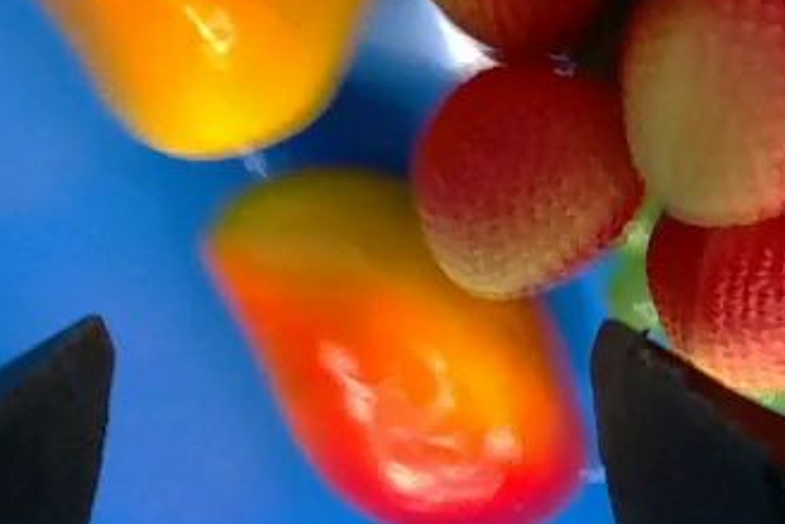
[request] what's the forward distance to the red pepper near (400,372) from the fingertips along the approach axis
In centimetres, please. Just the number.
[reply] 1.5
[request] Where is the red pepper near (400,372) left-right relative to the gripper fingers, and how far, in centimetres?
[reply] right 1.2
